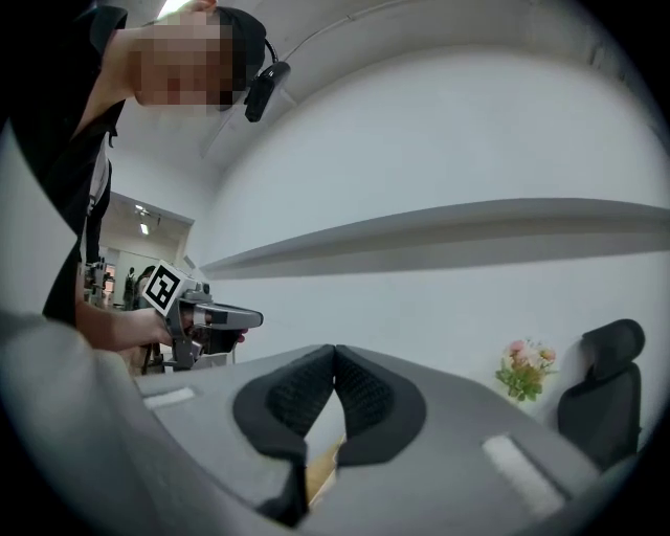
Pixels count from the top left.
**Question:** What depth does the camera see pixel 471,294 at, in centimeters? Roughly is fine. Just the number.
**Answer:** 45

**Question:** Identify whichever of pixel 237,241 and pixel 201,341 lies farther from the camera.
**Answer:** pixel 237,241

**Question:** Check: pixel 264,280 nearer than 84 centimeters to camera? True or false?
**Answer:** false

**Question:** Given pixel 262,161 and pixel 222,351, return the one closer to the camera.
**Answer:** pixel 222,351

**Question:** What is the depth value of pixel 379,325, in centimeters? Roughly is fine. Just the number.
**Answer:** 60

